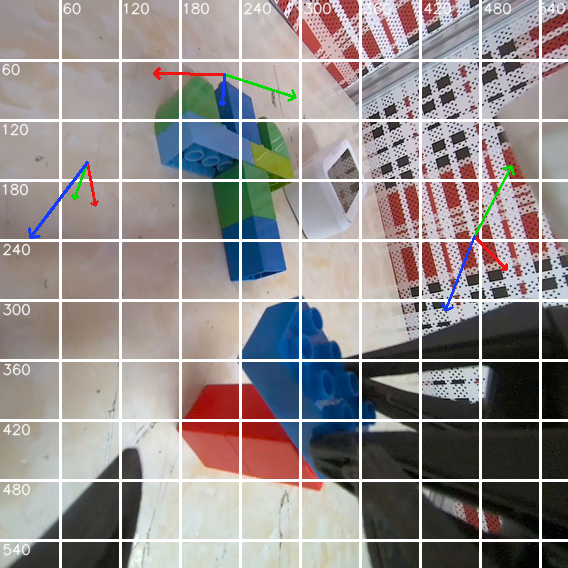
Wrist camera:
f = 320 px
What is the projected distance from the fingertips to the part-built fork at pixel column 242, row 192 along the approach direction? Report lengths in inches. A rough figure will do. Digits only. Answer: 7
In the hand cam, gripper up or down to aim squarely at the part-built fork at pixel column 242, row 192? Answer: up
